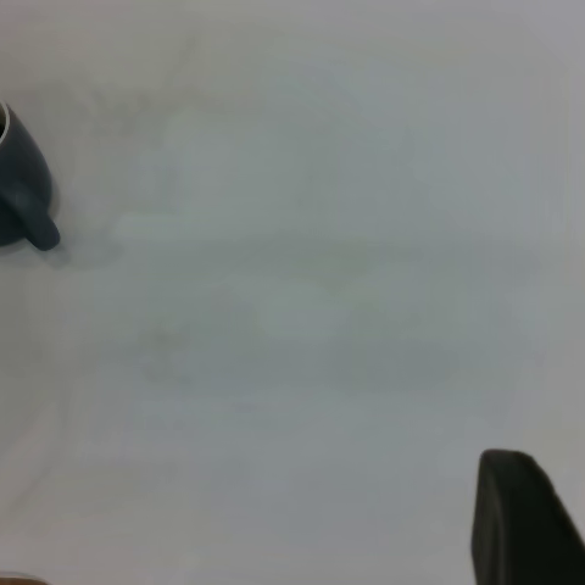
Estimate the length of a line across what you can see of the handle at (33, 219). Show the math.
Physical span ~ 5.6 cm
Endpoints: (10, 183), (51, 247)
Span in pixels = sqrt((51 - 10)**2 + (247 - 183)**2) = 76 px
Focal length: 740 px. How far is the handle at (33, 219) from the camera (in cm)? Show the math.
Distance = focal length * physical span / span in pixels = 740 * 5.6 / 76 = 54.5 cm
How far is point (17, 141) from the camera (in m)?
0.508
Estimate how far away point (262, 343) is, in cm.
51.9
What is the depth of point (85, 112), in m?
0.623
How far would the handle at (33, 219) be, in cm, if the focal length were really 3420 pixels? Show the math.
Distance = focal length * physical span / span in pixels = 3420 * 5.6 / 76 = 252.0 cm
